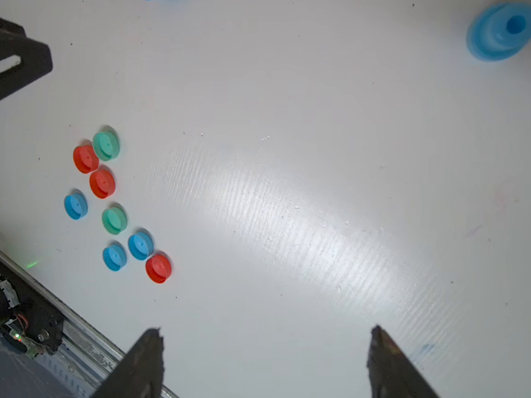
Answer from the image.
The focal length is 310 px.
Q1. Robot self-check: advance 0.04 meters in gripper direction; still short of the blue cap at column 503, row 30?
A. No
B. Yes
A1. B.

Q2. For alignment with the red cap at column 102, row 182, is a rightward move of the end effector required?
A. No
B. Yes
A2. A.

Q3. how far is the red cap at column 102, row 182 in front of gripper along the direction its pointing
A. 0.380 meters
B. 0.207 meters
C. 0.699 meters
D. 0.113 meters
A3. B.

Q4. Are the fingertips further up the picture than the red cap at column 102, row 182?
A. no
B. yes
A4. A.

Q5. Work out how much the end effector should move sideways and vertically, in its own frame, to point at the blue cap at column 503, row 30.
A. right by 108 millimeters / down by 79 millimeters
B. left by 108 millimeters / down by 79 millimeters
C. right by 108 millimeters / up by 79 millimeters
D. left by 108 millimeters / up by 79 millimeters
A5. C.

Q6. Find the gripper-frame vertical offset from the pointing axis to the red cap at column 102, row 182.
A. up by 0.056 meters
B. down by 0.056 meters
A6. B.

